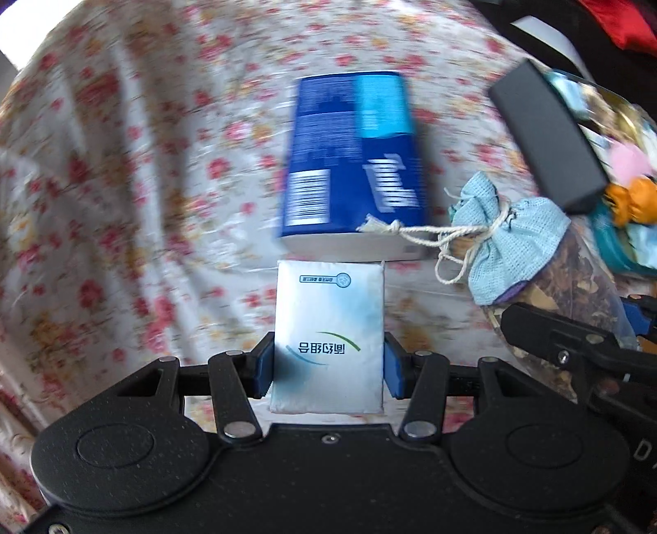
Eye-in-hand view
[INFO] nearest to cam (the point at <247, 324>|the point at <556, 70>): The point at <247, 324>
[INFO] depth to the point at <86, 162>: 19 cm
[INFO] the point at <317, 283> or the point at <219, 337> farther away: The point at <219, 337>
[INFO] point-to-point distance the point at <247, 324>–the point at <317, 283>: 11 cm
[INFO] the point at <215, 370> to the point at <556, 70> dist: 49 cm
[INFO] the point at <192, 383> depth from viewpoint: 9 cm
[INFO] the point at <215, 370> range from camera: 9 cm
